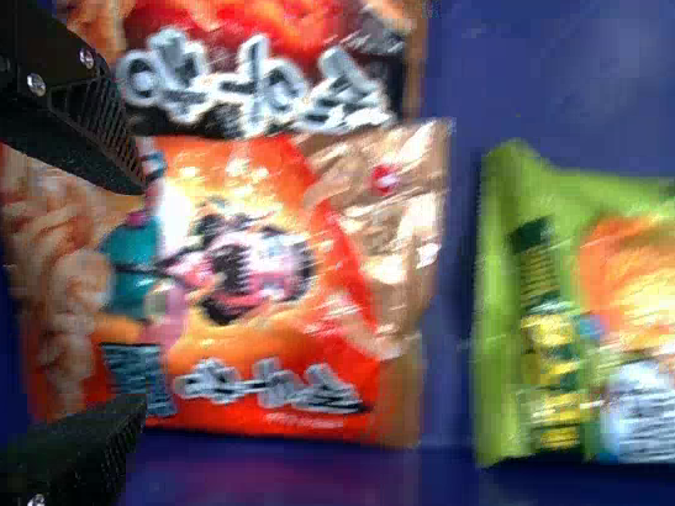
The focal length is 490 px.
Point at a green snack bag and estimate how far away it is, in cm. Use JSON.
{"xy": [596, 322], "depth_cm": 22.2}
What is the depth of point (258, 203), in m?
0.22
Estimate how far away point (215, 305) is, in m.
0.23
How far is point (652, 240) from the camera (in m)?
0.23
